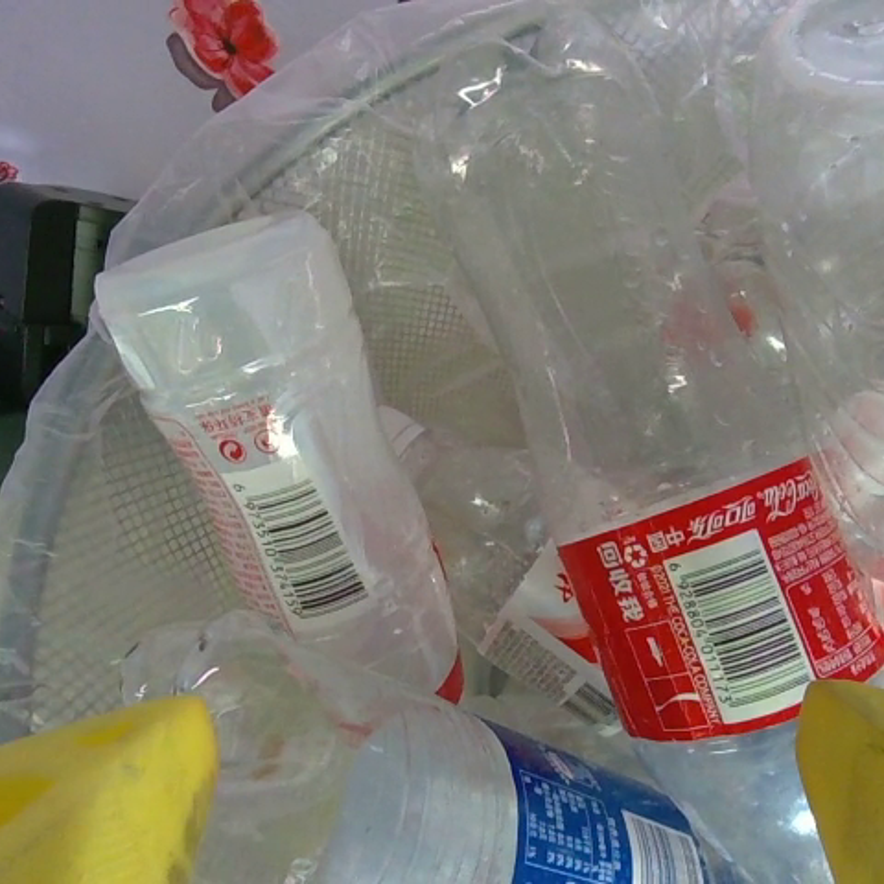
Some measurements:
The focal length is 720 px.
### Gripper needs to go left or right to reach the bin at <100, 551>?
left

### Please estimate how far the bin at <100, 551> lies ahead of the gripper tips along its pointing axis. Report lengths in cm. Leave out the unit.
7.2

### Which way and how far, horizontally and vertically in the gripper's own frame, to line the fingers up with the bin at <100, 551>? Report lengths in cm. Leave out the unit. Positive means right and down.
(-9.4, 2.1)

